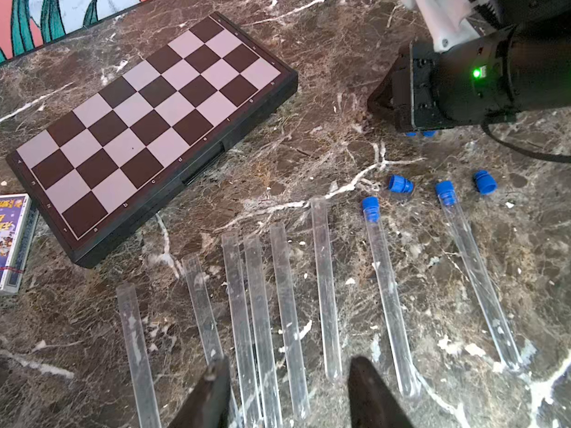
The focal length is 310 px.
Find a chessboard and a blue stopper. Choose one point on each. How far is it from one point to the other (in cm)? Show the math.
Chessboard: pixel (121, 153), depth ~ 31.0 cm
Blue stopper: pixel (484, 181), depth ~ 30.8 cm
Gap across the image ~ 36.2 cm
Depth gap = 31.0 - 30.8 = 0.2 cm
Straight-line distance = sqrt(gap across the image**2 + depth gap**2) = sqrt(36.2**2 + 0.2**2) = 36.2 cm
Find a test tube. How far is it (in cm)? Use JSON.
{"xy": [318, 204], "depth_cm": 31.6}
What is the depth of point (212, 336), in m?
0.27
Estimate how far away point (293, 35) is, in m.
0.41
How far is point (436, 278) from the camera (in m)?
0.28
